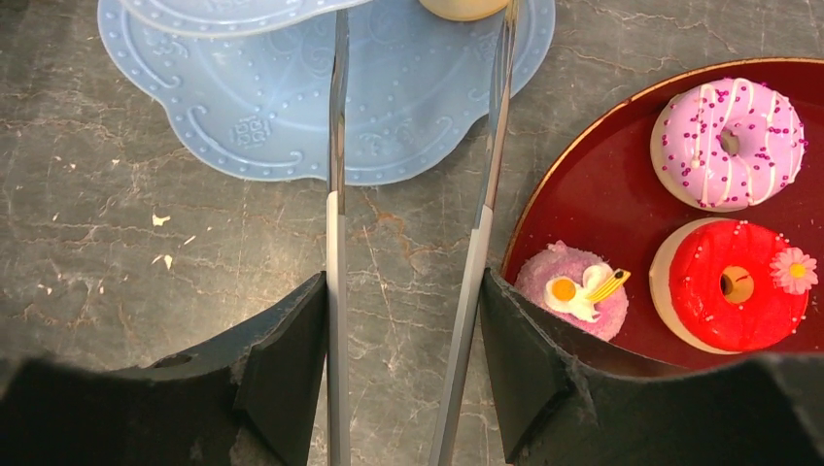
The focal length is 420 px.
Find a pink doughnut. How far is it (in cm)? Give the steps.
Position in the image: (728, 143)
Edge pixels: (710, 83), (746, 207)
Span in pixels = sqrt((746 - 710)**2 + (207 - 83)**2) = 129 px
Physical span ~ 6.5 cm
Distance from the camera = focal length * physical span / span in pixels = 420 * 6.5 / 129 = 21.2 cm
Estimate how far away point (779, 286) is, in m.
0.20
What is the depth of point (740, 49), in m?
0.24
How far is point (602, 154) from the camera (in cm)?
23.6
